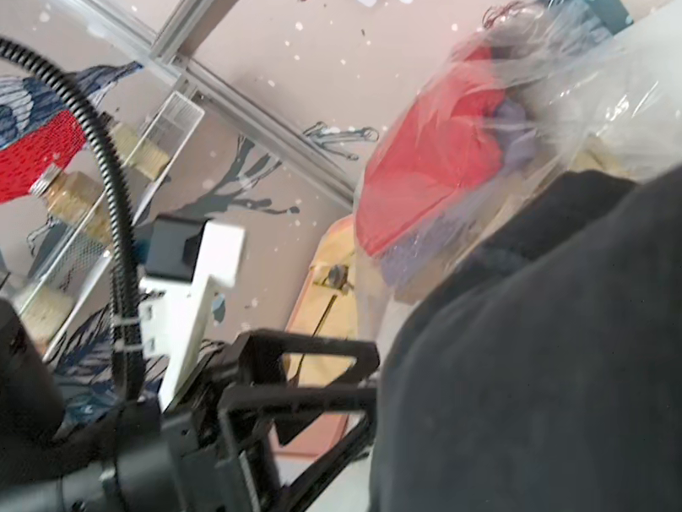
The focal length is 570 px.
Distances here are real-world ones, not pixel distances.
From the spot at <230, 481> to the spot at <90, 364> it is sixty-six centimetres.
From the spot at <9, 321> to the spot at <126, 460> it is eight centimetres.
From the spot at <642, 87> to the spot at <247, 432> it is fifty-two centimetres.
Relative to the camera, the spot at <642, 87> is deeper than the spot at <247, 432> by twenty-eight centimetres.
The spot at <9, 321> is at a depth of thirty centimetres.
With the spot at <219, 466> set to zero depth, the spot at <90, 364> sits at sixty centimetres.
